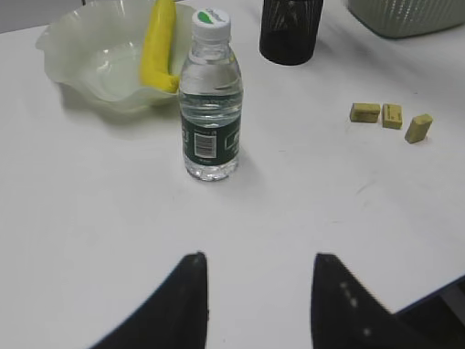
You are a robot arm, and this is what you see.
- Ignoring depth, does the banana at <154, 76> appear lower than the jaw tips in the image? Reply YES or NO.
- NO
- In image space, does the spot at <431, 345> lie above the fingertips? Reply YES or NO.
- NO
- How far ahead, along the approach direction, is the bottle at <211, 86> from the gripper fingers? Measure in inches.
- approximately 11.1 inches
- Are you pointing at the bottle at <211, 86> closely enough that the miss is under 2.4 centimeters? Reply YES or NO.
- NO
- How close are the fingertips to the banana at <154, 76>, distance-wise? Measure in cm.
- approximately 43.5 centimeters
